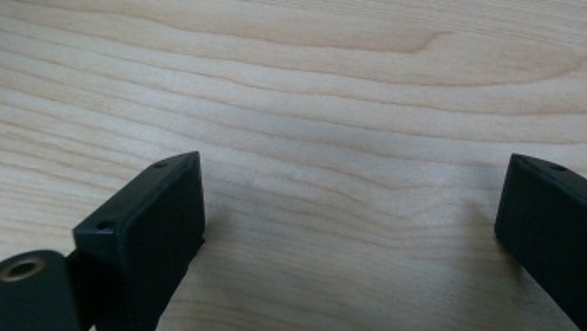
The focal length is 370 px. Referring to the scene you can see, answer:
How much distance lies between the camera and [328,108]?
0.119 m

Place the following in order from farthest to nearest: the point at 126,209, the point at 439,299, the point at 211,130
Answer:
the point at 211,130, the point at 439,299, the point at 126,209

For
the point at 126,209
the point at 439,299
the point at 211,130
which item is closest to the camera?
the point at 126,209

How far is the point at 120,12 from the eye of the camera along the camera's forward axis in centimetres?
14.5

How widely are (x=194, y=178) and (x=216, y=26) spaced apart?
7.7 cm

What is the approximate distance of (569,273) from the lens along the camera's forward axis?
66mm

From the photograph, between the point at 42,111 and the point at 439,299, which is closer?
the point at 439,299

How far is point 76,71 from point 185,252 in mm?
89

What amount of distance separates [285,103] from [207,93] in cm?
2.7

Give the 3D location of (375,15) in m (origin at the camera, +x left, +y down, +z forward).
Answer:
(-0.032, -0.057, 0.137)

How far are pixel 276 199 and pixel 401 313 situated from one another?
1.76 inches

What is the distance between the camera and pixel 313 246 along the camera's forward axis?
100mm

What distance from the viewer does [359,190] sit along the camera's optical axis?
0.347 feet

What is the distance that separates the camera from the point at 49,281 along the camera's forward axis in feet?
0.190

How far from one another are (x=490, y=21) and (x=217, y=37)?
0.338ft

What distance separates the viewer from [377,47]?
0.130 meters

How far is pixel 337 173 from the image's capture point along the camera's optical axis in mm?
109

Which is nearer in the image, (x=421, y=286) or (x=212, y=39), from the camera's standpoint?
(x=421, y=286)

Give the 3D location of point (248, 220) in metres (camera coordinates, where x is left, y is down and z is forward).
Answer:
(0.013, 0.016, 0.104)

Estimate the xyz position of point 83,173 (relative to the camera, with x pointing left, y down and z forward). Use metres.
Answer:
(0.063, 0.002, 0.114)

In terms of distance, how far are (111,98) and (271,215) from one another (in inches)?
2.75

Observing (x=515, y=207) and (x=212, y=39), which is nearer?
(x=515, y=207)

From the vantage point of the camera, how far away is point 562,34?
128mm
